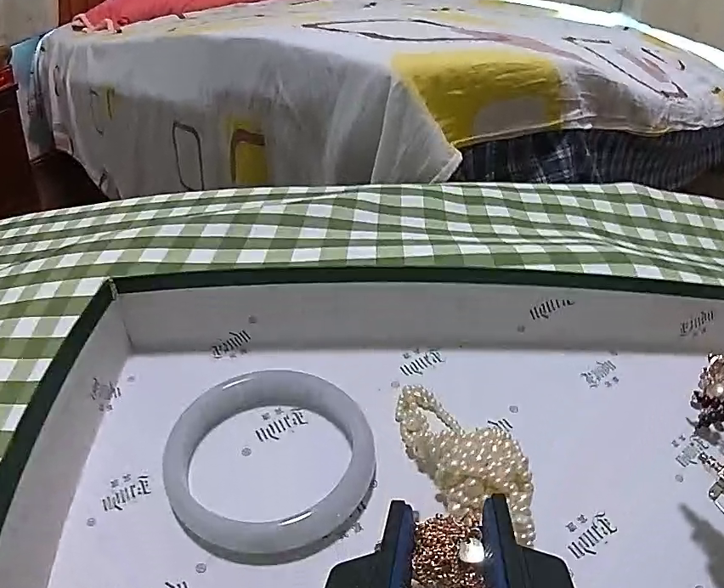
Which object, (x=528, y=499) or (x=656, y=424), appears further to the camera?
(x=656, y=424)

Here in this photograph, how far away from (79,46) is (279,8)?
1.888ft

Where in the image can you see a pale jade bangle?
(268, 466)

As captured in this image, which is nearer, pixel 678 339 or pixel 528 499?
pixel 528 499

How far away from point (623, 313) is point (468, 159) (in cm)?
30.3

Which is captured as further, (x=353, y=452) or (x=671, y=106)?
(x=671, y=106)

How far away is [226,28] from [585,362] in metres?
0.668

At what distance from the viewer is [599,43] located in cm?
88.5

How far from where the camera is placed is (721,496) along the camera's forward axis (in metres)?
0.140

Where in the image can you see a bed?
[409, 73]

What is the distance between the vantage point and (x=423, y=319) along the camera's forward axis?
20.0 centimetres

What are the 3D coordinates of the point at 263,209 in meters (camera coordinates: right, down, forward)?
(-0.062, -0.054, 0.321)

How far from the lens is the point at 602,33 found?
106.3 cm

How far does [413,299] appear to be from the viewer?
0.197 metres

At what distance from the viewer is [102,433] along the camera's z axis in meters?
0.173

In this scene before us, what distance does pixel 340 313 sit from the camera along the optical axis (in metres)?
0.200

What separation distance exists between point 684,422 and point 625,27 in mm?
1645

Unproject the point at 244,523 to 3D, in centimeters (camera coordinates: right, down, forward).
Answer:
(-3.6, 6.4, 13.7)

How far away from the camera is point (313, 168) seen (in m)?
0.497
